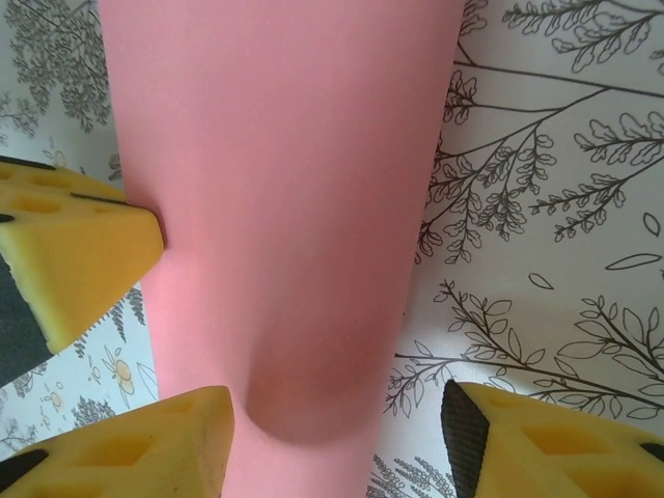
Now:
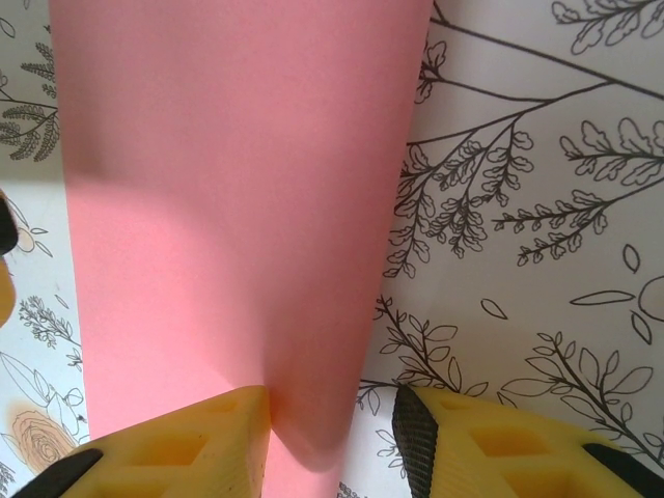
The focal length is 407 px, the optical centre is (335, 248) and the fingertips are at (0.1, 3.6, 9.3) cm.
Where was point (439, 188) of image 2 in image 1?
[483, 186]
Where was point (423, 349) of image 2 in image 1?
[485, 323]
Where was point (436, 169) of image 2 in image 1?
[479, 172]
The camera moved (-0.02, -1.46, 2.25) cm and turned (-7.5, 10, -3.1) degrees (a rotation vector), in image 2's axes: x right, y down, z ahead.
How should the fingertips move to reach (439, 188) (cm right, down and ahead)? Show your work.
Same point in image 1: (483, 186)
Lens distortion: small
Corrected for the turn = (483, 186) rotated by (7.5, -10, 3.1) degrees = (414, 140)
Shift in y = 140 - 188 = -48 px
Pixels from centre = 140 - 248 = -108 px
Depth = (focal length * move down - pixels from centre * move ahead) / shift = (407 * (-1.46) - (-108) * 2.25) / (-48) = (-594.22 - (-243)) / (-48) = -351.22 / (-48) = 7.3 cm
Right of the camera = (x - centre x) * depth / focal length = (439 - 335) * 7.3 / 407 = 1.9 cm
Down from the camera = (y - centre y) * depth / focal length = (188 - 248) * 7.3 / 407 = -1.1 cm
Offset = (right, down, depth) - fingertips = (1.9, -1.1, 7.3) - (0.1, 3.6, 9.3) = (1.8, -4.7, -2.0) cm
Between the fingers? no
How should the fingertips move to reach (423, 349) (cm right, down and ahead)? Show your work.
Same point in image 1: (485, 323)
Lens distortion: small
Corrected for the turn = (485, 323) rotated by (7.5, -10, 3.1) degrees = (404, 272)
Shift in y = 272 - 349 = -77 px
Pixels from centre = 272 - 248 = 24 px
Depth = (focal length * move down - pixels from centre * move ahead) / shift = (407 * (-1.46) - 24 * 2.25) / (-77) = (-594.22 - 54) / (-77) = -648.22 / (-77) = 8.4 cm
Right of the camera = (x - centre x) * depth / focal length = (423 - 335) * 8.4 / 407 = 1.8 cm
Down from the camera = (y - centre y) * depth / focal length = (349 - 248) * 8.4 / 407 = 2.1 cm
Offset = (right, down, depth) - fingertips = (1.8, 2.1, 8.4) - (0.1, 3.6, 9.3) = (1.7, -1.5, -0.9) cm
Between the fingers? maybe
